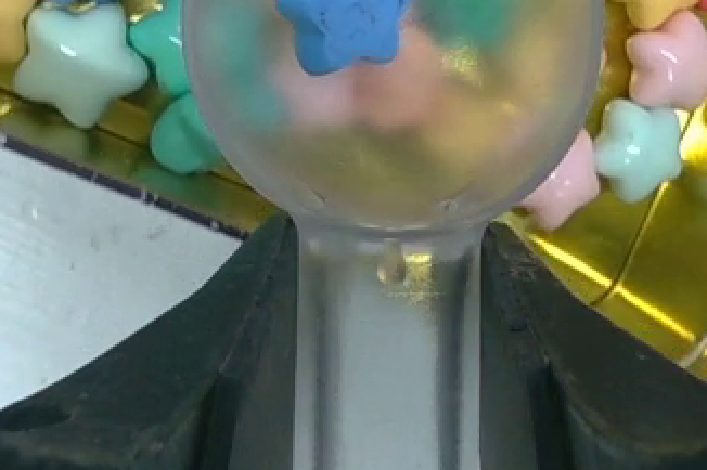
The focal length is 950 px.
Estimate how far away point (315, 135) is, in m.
0.126
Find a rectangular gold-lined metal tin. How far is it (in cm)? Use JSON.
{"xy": [671, 260], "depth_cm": 21.1}
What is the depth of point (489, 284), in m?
0.118
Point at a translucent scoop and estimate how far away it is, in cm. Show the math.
Pixel: (402, 137)
Edges: (209, 125), (580, 125)
Apparent span = 580 - 209 = 371 px
Physical span ≈ 5.1 cm
Distance = focal length · physical span / apparent span = 950 · 5.1 / 371 = 13.1 cm
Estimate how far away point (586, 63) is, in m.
0.132
